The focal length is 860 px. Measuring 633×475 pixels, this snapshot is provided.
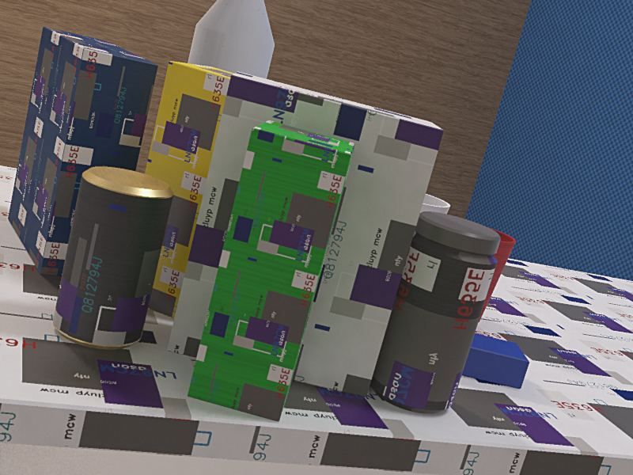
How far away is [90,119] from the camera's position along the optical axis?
0.72 m

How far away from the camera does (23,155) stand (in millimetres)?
845

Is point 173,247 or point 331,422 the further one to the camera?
point 173,247

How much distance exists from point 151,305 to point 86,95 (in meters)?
0.18

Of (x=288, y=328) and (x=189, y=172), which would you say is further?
(x=189, y=172)

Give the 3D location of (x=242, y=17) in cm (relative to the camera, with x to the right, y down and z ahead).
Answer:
(-7.8, -23.1, 91.1)

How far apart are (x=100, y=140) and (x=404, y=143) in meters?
0.27

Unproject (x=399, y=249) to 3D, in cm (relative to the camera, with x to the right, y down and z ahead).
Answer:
(6.1, 0.9, 63.9)

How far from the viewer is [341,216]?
0.63m

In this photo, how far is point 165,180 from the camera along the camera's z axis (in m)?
0.71

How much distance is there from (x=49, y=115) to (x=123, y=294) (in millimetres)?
241

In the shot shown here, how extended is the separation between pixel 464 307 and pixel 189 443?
223 millimetres

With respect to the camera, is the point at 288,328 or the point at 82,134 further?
the point at 82,134

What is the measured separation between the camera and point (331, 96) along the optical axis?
65.5 centimetres

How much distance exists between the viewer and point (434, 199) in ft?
3.29

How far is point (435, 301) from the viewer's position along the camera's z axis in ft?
2.09

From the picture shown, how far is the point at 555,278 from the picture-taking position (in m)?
1.31
